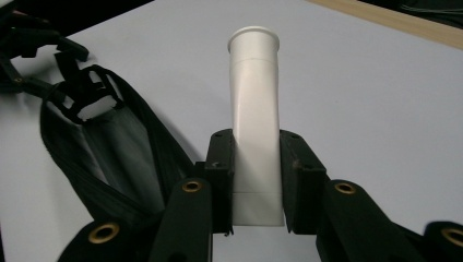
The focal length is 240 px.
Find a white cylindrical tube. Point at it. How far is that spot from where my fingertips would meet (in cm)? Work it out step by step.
Where the fingertips would meet: pixel (249, 149), depth: about 11.2 cm
White cylindrical tube: pixel (254, 42), depth: about 11.6 cm
Ahead = object depth - fingertip depth = 11.6 - 11.2 = 0.4 cm
Right of the fingertips: about 0.3 cm
Down from the fingertips: about -5.2 cm
Distance = sqrt(ahead^2 + right^2 + down^2) = sqrt(0.4^2 + 0.3^2 + (-5.2)^2) = 5.2 cm
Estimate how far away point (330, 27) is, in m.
0.346
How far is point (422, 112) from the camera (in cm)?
23.6
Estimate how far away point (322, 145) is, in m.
0.227
